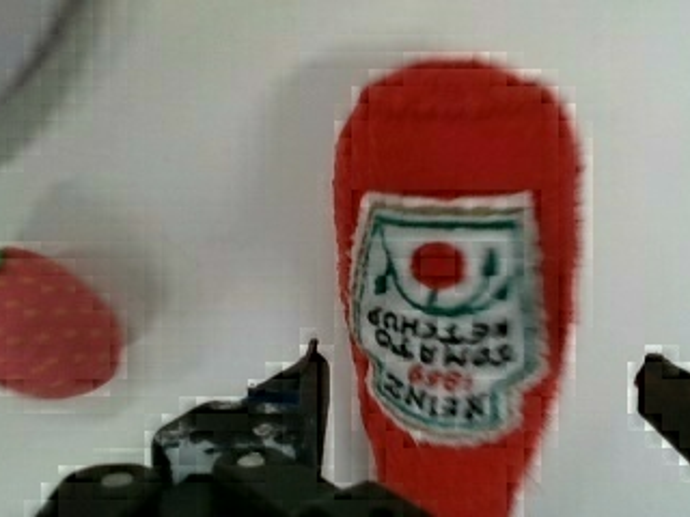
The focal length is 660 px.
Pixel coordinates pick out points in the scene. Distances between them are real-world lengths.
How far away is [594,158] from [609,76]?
2.5 centimetres

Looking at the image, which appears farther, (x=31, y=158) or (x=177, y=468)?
(x=31, y=158)

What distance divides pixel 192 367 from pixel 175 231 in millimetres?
43

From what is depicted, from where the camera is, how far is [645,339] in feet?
0.670

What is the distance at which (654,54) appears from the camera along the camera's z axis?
0.663 feet

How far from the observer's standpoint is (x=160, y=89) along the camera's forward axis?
0.680ft

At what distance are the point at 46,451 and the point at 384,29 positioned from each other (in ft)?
0.556

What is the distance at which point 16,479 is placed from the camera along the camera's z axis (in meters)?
0.214

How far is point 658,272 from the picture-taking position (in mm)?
204

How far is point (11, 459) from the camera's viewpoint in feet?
0.699

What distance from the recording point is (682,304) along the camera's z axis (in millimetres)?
203

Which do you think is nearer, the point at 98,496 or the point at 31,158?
the point at 98,496

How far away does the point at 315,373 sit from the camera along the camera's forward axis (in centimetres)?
14.1

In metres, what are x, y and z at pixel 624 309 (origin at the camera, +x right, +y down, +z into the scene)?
(0.086, 0.016, 0.204)

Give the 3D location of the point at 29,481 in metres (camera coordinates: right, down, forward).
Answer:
(-0.100, 0.071, 0.214)

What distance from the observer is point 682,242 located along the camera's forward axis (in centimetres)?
20.3

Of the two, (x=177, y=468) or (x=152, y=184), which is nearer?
(x=177, y=468)

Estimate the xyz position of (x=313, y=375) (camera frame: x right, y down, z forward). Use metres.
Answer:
(-0.007, 0.025, 0.140)

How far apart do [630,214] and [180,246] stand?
140 mm

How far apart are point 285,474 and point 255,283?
11.4 centimetres

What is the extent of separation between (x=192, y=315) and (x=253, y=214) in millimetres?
37
